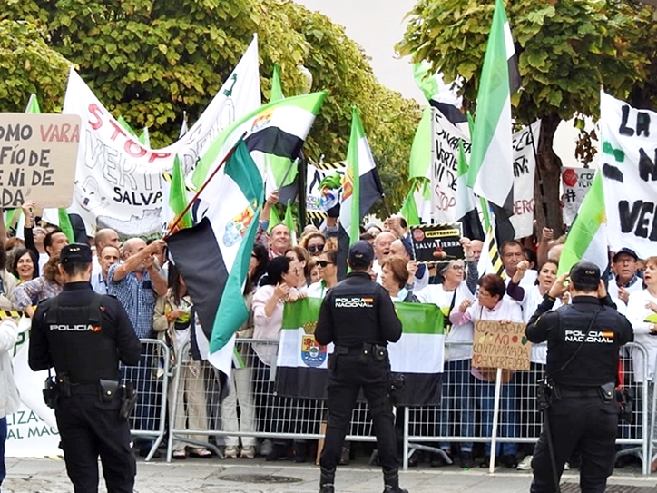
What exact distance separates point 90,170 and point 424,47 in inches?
207

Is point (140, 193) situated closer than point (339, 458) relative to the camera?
No

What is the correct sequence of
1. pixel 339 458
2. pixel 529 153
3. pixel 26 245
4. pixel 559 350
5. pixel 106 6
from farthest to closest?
1. pixel 106 6
2. pixel 529 153
3. pixel 26 245
4. pixel 339 458
5. pixel 559 350

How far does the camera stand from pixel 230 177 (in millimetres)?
12563

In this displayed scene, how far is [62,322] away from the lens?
8.90m

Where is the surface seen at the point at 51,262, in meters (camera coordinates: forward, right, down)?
(10.92, -1.91, 0.11)

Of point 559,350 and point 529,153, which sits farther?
point 529,153

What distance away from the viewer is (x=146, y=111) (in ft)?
88.2

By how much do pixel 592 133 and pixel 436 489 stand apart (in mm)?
14241

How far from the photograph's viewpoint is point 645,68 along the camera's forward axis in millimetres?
20884

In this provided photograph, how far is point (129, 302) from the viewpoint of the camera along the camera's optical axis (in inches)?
516

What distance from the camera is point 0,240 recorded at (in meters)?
13.6

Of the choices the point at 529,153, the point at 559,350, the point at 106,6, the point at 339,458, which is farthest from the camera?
the point at 106,6

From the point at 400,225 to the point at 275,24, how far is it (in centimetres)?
1482

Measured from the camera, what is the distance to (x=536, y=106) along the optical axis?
779 inches

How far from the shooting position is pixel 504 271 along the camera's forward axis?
13.4 m

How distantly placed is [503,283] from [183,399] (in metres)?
2.83

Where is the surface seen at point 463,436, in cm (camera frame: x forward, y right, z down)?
(1268, 108, 151)

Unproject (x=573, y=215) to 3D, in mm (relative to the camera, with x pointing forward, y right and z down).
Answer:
(20996, 3246, -408)

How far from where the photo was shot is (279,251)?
14727 mm

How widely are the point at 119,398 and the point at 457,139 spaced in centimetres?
839

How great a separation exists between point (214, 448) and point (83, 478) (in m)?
4.16
